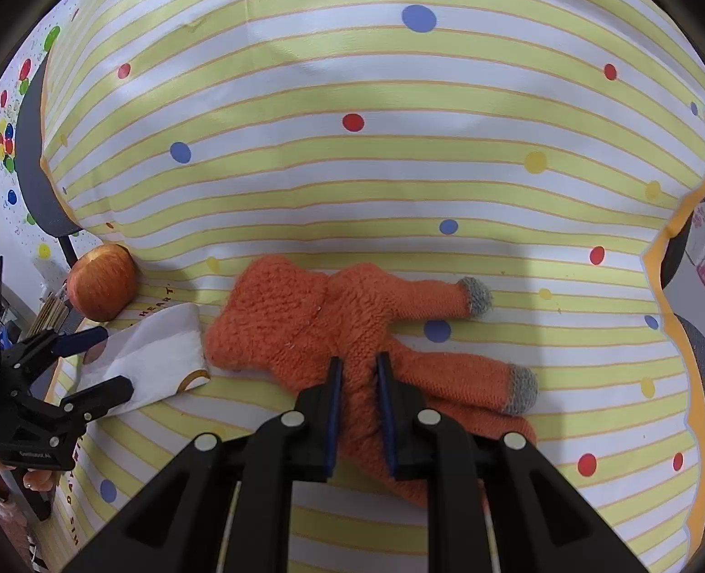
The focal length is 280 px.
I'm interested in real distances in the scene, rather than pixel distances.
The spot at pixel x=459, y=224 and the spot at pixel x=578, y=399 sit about 12.1 centimetres from each other.
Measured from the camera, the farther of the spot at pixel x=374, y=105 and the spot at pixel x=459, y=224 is the spot at pixel x=459, y=224.
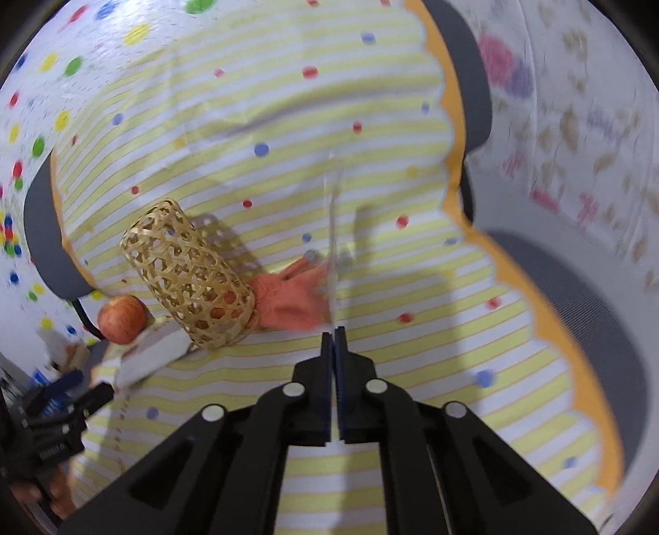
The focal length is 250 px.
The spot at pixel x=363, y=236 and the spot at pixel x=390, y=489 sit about 28.9 centimetres from each other.
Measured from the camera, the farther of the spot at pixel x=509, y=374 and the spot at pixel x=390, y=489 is the spot at pixel x=509, y=374.
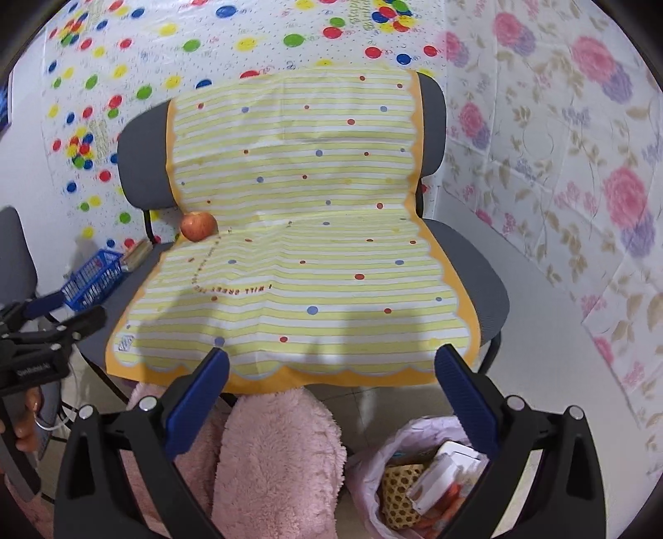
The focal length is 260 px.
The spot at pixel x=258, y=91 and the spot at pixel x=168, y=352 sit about 51.9 centimetres from each other.
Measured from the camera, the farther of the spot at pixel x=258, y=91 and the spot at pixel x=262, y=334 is the spot at pixel x=258, y=91.
